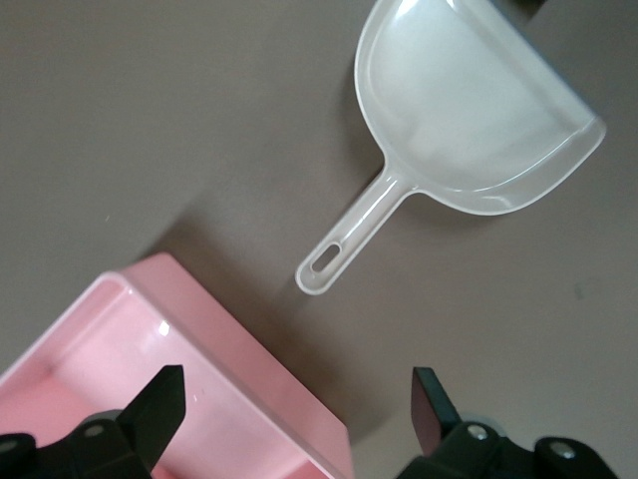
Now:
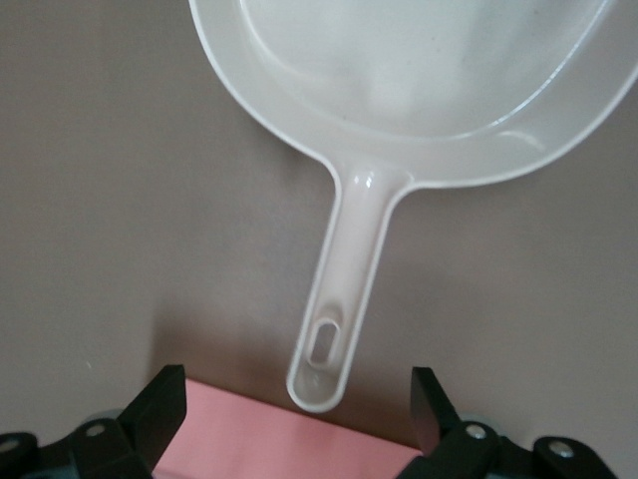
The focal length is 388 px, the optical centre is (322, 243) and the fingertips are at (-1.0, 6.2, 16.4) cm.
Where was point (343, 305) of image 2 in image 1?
[347, 243]
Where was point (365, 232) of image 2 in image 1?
[381, 207]
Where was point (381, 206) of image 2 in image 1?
[399, 195]
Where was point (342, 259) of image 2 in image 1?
[361, 216]
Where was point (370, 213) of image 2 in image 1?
[390, 196]
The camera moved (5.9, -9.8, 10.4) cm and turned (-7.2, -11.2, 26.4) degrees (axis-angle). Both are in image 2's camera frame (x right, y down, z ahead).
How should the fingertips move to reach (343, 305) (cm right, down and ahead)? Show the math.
Match in image 1: (347, 243)
Lens distortion: small
With the camera's turn undone = (347, 243) rotated by (7.2, 11.2, -26.4) degrees = (409, 165)
Parallax in y = 165 - 305 = -140 px
Pixels from centre = 165 - 243 = -78 px
Depth = (focal length × move down - pixels from centre × move ahead) / parallax = (388 × (-9.8) - (-78) × 10.4) / (-140) = (-3802.4 - (-811.2)) / (-140) = -2991.2 / (-140) = 21.4 cm
Right of the camera = (x - centre x) × depth / focal length = (343 - 322) × 21.4 / 388 = 1.2 cm
Down from the camera = (y - centre y) × depth / focal length = (305 - 243) × 21.4 / 388 = 3.4 cm
Offset = (right, down, depth) - fingertips = (1.2, 3.4, 21.4) - (-1.0, 6.2, 16.4) = (2.2, -2.8, 5.0) cm
Would the fingertips close on that exact spot? no
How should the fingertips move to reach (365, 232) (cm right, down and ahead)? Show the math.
Match in image 1: (381, 207)
Lens distortion: small
With the camera's turn undone = (381, 207) rotated by (7.2, 11.2, -26.4) degrees = (426, 113)
Parallax in y = 113 - 232 = -119 px
Pixels from centre = 113 - 243 = -130 px
Depth = (focal length × move down - pixels from centre × move ahead) / parallax = (388 × (-9.8) - (-130) × 10.4) / (-119) = (-3802.4 - (-1352)) / (-119) = -2450.4 / (-119) = 20.6 cm
Right of the camera = (x - centre x) × depth / focal length = (365 - 322) × 20.6 / 388 = 2.3 cm
Down from the camera = (y - centre y) × depth / focal length = (232 - 243) × 20.6 / 388 = -0.6 cm
Offset = (right, down, depth) - fingertips = (2.3, -0.6, 20.6) - (-1.0, 6.2, 16.4) = (3.3, -6.8, 4.2) cm
Would the fingertips close on that exact spot? no
